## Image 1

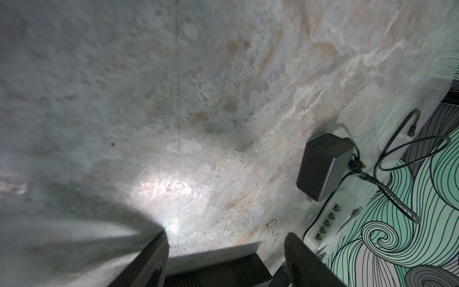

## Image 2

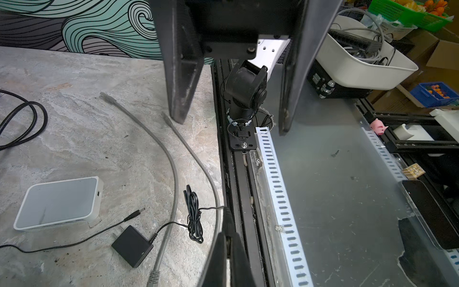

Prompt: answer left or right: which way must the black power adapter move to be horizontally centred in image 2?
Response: Right.

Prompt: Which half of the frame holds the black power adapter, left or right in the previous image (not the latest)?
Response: Right.

